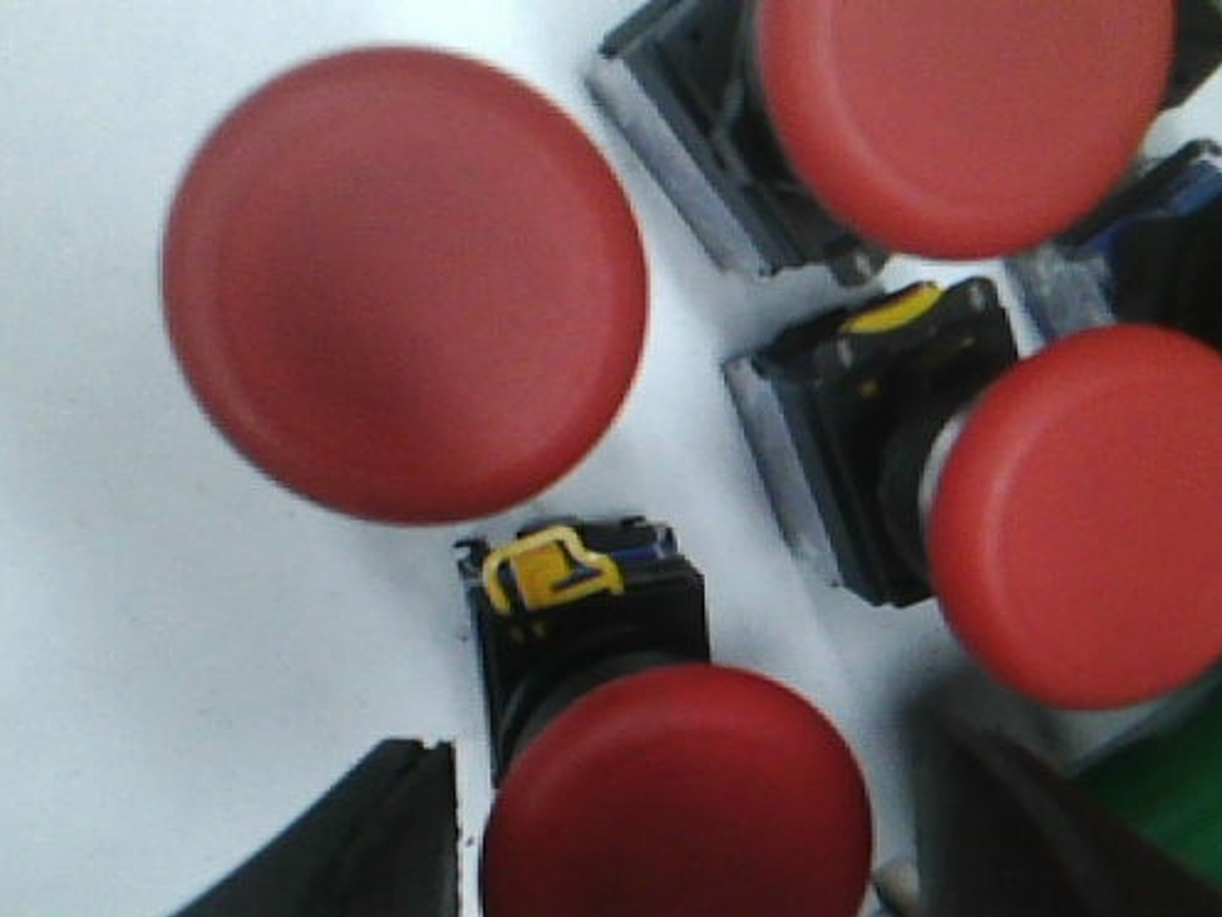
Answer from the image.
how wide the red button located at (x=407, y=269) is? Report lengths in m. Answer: approx. 0.037 metres
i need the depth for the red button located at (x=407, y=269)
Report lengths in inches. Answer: approx. 3.7 inches
